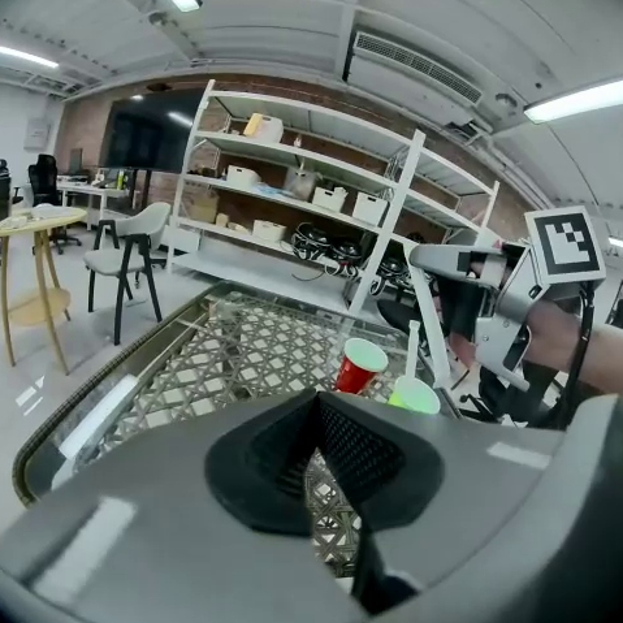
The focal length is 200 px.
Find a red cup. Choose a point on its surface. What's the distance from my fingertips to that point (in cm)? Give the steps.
Where the fingertips would meet: pixel (326, 386), depth: about 11.0 cm
Red cup: pixel (364, 360), depth: about 28.9 cm
Forward = object depth - fingertip depth = 28.9 - 11.0 = 17.9 cm
Right of the fingertips: about 7.2 cm
Down from the fingertips: about 4.6 cm
Total distance = sqrt(forward^2 + right^2 + down^2) = sqrt(17.9^2 + 7.2^2 + 4.6^2) = 19.8 cm
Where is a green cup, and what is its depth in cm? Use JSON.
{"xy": [411, 394], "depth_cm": 24.4}
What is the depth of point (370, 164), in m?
1.969
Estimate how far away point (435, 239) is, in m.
2.246
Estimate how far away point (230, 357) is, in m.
0.331
